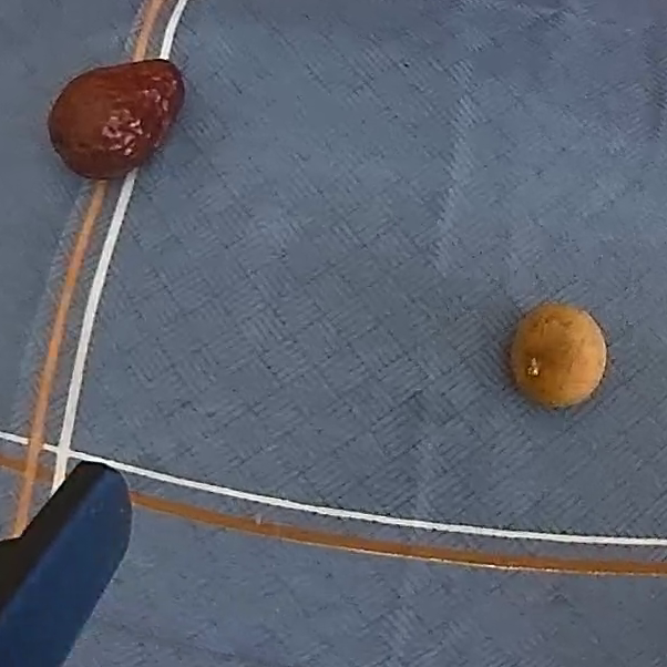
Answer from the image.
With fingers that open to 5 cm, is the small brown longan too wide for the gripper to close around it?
no
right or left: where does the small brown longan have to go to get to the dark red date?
left
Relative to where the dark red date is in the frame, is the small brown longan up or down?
down
